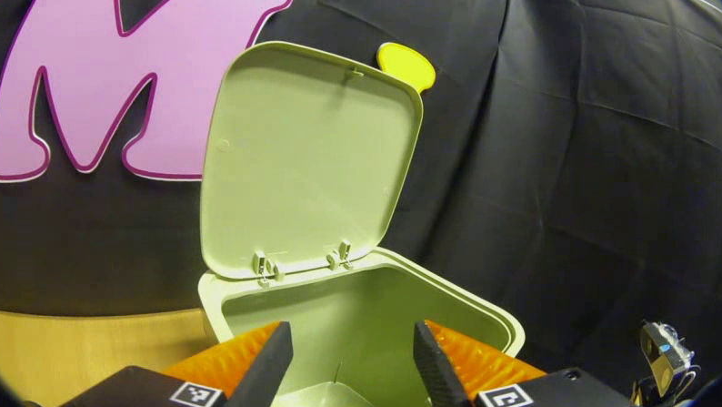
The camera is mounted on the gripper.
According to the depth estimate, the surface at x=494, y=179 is 59.7 centimeters from the camera.
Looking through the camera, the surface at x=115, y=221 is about 27.3 centimeters away.
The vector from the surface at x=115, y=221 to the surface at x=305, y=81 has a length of 31.4 centimeters.
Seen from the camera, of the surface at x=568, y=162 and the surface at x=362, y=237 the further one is the surface at x=568, y=162.
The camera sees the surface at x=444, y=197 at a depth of 64.1 centimeters.
